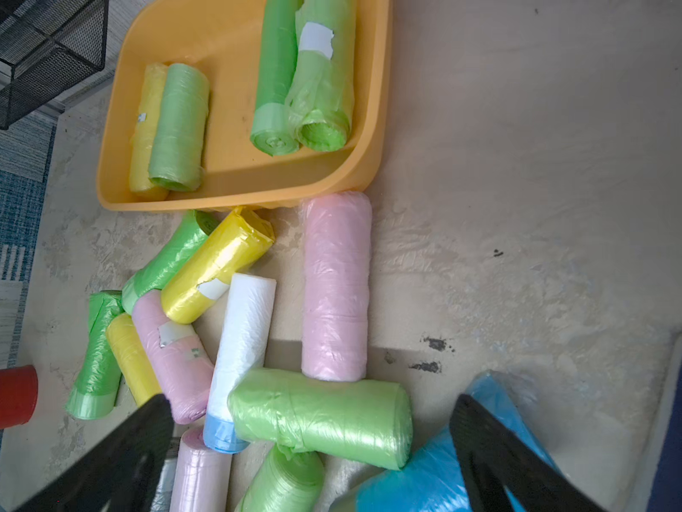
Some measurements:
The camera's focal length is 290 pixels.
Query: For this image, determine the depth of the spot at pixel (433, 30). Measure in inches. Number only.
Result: 10.4
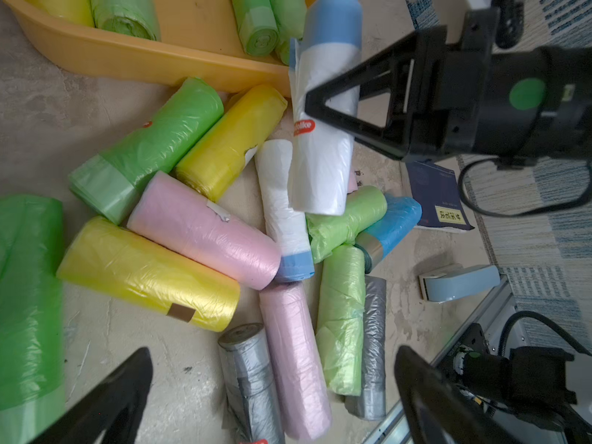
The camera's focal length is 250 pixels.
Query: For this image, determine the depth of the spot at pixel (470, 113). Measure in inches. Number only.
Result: 5.6
